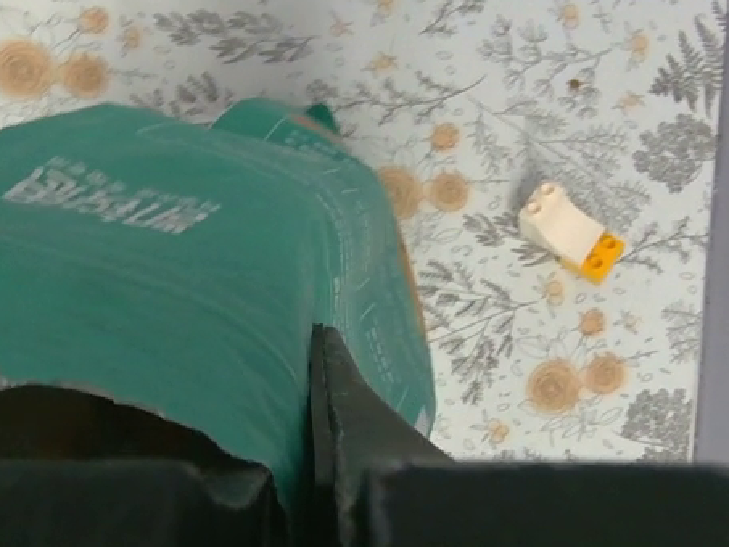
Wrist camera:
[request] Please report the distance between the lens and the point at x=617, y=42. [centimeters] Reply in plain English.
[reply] The distance between the lens and the point at x=617, y=42 is 52.6 cm.
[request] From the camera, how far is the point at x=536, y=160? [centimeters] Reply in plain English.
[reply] The point at x=536, y=160 is at a depth of 51.4 cm.
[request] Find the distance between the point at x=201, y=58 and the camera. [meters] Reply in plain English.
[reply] The point at x=201, y=58 is at a depth of 0.464 m.
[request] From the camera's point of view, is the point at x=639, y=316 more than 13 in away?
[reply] yes
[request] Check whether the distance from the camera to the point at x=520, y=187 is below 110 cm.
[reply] yes
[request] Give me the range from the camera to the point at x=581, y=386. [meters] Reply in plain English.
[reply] The point at x=581, y=386 sits 0.524 m from the camera.
